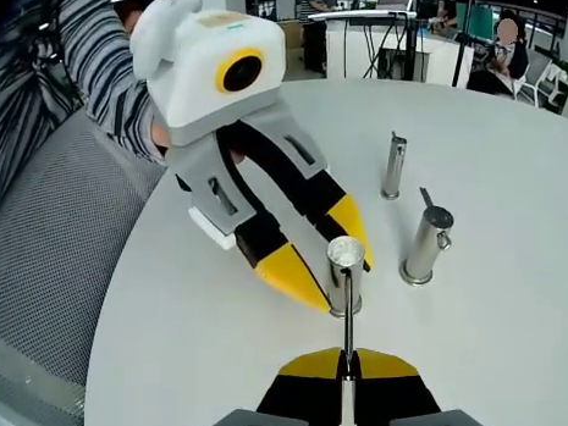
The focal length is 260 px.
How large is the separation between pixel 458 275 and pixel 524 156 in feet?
0.970

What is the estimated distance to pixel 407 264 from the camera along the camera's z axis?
17.2 cm

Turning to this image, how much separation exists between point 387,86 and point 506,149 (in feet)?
0.951

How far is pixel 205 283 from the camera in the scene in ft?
0.661

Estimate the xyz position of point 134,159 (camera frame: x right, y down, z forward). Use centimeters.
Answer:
(-21.4, -7.8, 31.8)

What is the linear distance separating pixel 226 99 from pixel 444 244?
5.69 inches

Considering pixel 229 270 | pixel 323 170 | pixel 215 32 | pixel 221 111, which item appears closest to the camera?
pixel 215 32

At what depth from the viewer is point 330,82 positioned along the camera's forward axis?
0.515m

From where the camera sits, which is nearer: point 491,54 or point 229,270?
point 229,270

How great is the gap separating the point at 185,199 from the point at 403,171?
25.0 cm

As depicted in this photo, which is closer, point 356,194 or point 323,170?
point 323,170

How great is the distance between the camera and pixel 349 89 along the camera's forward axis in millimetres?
469

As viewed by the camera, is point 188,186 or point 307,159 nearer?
point 188,186

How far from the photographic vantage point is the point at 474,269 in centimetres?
16.7

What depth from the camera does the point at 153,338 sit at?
17.2cm

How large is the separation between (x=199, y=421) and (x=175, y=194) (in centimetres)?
24.2

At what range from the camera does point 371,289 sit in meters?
0.175

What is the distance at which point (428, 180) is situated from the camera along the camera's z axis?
0.251 metres

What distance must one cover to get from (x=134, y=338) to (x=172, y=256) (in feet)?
0.278

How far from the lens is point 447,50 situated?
1.383 meters

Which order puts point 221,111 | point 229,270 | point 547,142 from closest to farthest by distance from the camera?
point 221,111, point 229,270, point 547,142

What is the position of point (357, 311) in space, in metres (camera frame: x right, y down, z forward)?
(0.049, 0.068, 0.164)

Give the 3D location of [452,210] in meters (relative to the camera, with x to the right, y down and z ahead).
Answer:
(0.163, -0.005, 0.215)
